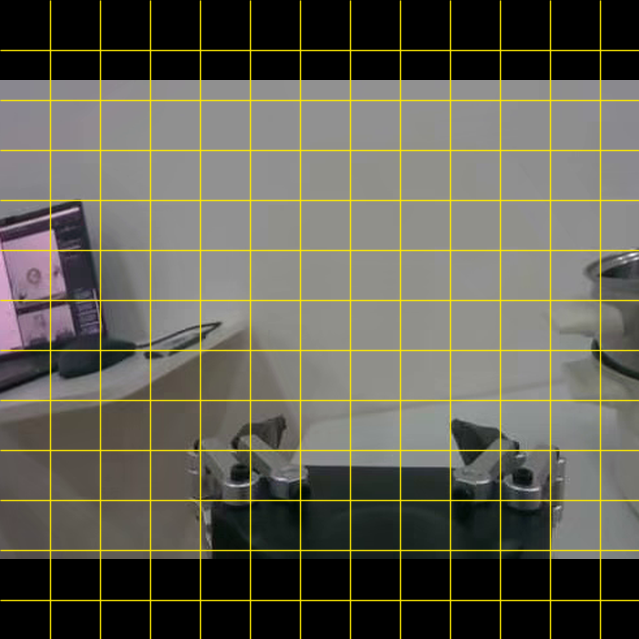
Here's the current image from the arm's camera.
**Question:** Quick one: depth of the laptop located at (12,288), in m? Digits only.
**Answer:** 0.798

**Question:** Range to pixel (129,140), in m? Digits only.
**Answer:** 0.768

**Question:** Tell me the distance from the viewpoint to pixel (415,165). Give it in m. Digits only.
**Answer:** 0.663

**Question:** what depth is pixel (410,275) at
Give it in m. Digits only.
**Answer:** 0.695

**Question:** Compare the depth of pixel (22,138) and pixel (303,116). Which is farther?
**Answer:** pixel (22,138)

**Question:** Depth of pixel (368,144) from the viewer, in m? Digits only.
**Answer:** 0.674

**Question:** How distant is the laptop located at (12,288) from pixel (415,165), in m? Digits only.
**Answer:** 0.731

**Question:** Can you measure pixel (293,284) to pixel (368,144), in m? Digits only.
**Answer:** 0.258

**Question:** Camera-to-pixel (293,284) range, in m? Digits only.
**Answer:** 0.744

